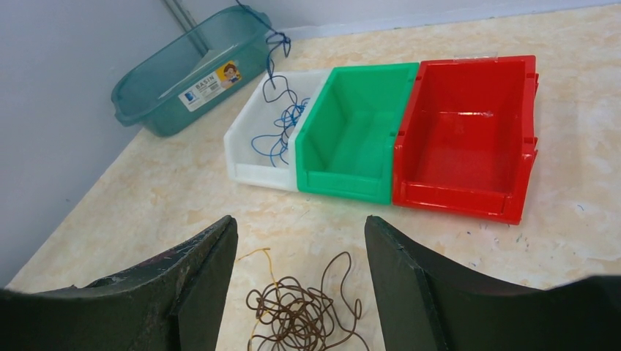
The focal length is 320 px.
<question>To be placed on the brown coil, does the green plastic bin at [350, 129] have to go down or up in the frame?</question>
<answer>down</answer>
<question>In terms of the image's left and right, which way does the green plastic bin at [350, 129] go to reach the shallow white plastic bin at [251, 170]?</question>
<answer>left</answer>
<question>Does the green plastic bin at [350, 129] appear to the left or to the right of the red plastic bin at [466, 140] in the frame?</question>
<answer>left</answer>
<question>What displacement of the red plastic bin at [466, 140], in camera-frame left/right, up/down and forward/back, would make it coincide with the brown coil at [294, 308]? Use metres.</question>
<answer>left: 0.213, down: 0.189, back: 0.049</answer>
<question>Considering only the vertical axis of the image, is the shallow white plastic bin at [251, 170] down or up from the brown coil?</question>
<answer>up</answer>
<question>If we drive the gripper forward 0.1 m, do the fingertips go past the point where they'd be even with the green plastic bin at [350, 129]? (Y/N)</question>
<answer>N</answer>
